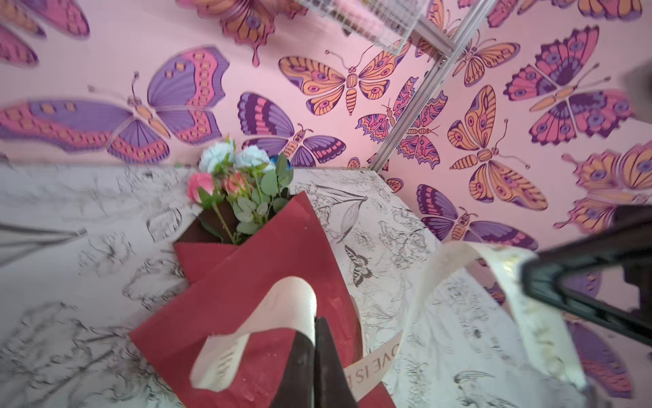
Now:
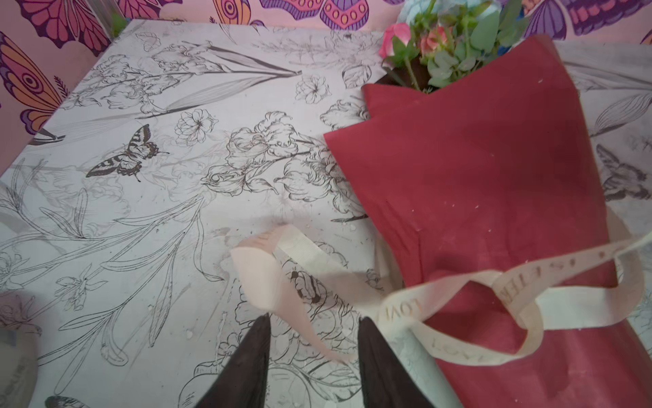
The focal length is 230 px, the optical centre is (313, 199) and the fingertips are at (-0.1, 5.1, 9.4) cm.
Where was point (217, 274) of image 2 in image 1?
out of view
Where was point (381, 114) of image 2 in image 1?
[198, 280]
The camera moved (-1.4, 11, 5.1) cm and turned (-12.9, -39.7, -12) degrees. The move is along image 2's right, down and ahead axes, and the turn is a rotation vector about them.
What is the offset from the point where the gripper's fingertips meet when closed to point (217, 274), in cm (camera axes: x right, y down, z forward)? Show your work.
In image 1: out of view, so can't triangulate
Depth ≈ 22.0 cm
Right of the camera ≈ -9.2 cm
Down from the camera ≈ 6.7 cm
From the fingertips = (right, down, depth) − fingertips = (-9.2, 6.7, 22.0) − (-0.1, 5.1, 9.4) = (-9.1, 1.6, 12.6) cm
Would the fingertips close on that exact spot? no
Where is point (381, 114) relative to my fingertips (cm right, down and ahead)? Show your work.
In image 1: (198, 280)
Lens distortion: small, but non-square pixels can throw off triangulation
Depth ≈ 29.2 cm
Right of the camera ≈ 8.7 cm
Down from the camera ≈ -10.1 cm
From the fingertips = (right, down, depth) − fingertips = (8.7, -10.1, 29.2) − (-0.1, 5.1, 9.4) = (8.8, -15.2, 19.8) cm
Would the fingertips close on that exact spot? no
